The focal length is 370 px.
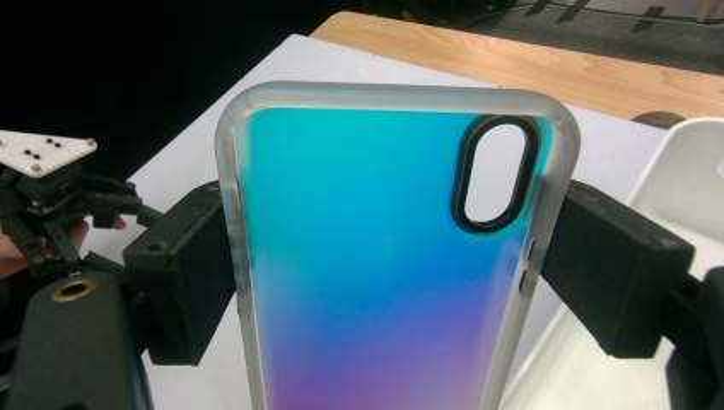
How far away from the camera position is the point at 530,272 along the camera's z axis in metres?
0.09

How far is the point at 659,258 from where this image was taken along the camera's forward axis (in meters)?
0.07

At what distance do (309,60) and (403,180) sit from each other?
557mm

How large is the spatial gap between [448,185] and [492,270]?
0.03m

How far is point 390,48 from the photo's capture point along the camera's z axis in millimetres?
568

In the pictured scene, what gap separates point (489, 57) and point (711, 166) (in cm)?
31.0

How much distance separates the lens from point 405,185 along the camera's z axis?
0.08 meters

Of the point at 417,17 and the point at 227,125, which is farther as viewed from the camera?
the point at 417,17

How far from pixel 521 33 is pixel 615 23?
1.024 feet

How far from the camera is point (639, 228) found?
0.07 metres

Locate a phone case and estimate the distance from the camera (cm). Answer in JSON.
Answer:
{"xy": [367, 257], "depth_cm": 9.1}

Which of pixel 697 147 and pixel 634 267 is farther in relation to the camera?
pixel 697 147

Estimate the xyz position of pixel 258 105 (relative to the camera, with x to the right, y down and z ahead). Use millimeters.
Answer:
(-21, -20, 75)

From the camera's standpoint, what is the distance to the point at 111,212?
374mm

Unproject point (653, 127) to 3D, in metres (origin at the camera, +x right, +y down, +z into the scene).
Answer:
(0.260, -0.069, 0.329)

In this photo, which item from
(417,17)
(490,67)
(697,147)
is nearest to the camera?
(697,147)

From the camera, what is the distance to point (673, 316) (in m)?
0.07

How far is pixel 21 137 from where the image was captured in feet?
1.01
